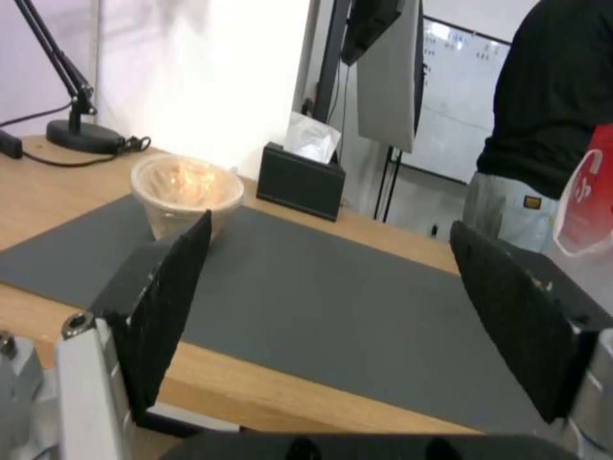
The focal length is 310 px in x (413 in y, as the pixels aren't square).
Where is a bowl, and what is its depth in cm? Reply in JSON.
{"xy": [186, 192], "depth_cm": 49.8}
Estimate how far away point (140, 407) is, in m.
0.082
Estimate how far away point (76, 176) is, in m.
0.525
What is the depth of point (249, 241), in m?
0.507
